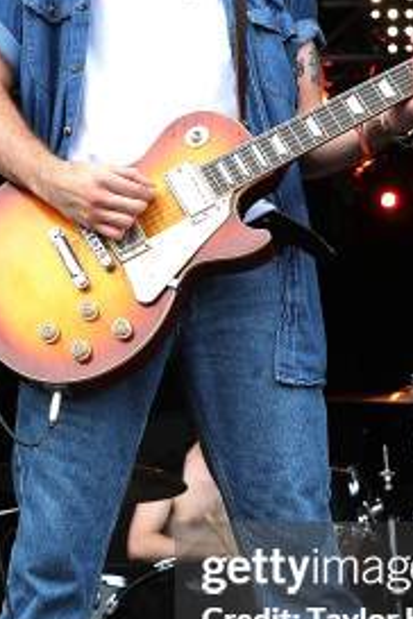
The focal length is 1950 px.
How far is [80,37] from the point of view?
3314mm

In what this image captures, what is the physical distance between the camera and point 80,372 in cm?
309

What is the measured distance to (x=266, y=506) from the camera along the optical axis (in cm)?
311

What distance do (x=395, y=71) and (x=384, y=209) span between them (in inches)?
264

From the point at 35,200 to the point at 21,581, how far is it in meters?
0.63

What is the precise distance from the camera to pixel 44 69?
332cm

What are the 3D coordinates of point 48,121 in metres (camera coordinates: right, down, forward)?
(-0.27, -0.32, 3.32)

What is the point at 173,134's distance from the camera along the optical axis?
3194mm

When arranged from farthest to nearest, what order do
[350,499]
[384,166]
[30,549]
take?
[384,166] > [350,499] > [30,549]

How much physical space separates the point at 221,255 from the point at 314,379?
0.27m

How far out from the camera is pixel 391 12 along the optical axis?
27.7ft

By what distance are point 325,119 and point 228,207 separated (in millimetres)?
239

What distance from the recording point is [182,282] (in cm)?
312

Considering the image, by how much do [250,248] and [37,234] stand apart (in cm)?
35

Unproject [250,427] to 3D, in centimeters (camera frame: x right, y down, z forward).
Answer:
(7, 19, 314)

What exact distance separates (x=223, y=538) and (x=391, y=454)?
245 centimetres

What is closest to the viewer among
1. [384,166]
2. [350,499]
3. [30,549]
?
[30,549]

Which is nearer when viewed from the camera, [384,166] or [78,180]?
[78,180]

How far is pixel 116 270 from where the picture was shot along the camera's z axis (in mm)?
3139

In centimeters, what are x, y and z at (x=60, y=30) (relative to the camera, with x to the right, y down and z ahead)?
(-25, -47, 334)

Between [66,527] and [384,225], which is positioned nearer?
[66,527]

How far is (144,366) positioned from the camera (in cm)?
314
